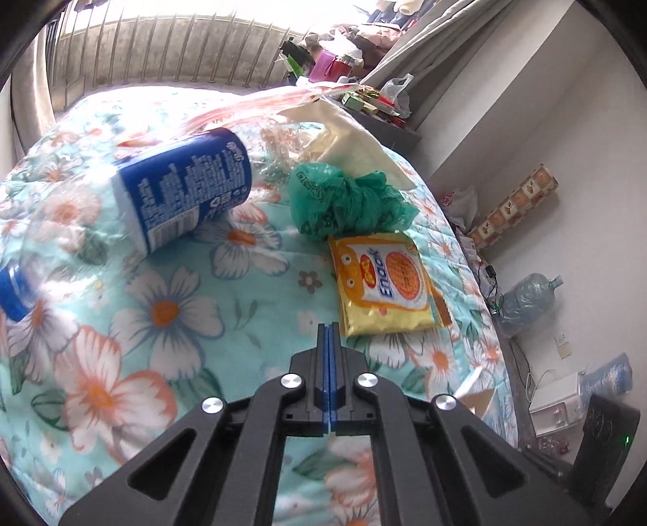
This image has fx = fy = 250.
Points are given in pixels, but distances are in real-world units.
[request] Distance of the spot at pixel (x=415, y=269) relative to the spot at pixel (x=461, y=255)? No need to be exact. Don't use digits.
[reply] eighteen centimetres
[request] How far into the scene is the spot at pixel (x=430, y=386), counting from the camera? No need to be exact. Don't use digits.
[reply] seventeen centimetres
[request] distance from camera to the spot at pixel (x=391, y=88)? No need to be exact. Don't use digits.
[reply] ninety-two centimetres
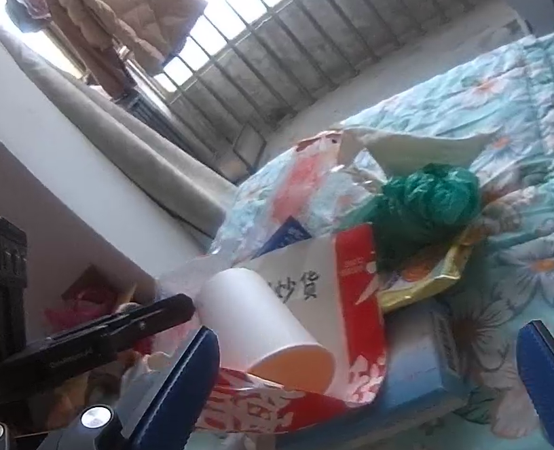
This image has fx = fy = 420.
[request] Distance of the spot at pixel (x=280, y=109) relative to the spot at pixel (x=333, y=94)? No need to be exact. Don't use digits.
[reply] thirty-eight centimetres
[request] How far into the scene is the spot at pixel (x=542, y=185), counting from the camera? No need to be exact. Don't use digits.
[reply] twenty-five centimetres
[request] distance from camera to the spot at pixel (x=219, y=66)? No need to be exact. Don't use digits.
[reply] two hundred thirty-seven centimetres
